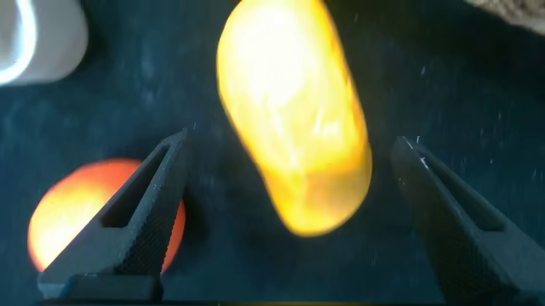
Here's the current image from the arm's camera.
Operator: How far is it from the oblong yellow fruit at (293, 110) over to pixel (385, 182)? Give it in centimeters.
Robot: ~9.3 centimeters
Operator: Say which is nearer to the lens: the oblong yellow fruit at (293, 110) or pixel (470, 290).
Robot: Going with pixel (470, 290).
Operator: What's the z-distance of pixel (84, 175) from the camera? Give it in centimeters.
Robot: Roughly 14.0 centimeters from the viewpoint.
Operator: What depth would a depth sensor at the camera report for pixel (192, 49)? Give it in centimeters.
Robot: Roughly 14.7 centimeters.
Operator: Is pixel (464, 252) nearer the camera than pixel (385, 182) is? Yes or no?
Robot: yes
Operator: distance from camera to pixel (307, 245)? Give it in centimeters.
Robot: The camera is 18.7 centimeters from pixel (307, 245).
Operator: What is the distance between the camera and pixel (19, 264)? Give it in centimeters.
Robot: About 20.0 centimeters.
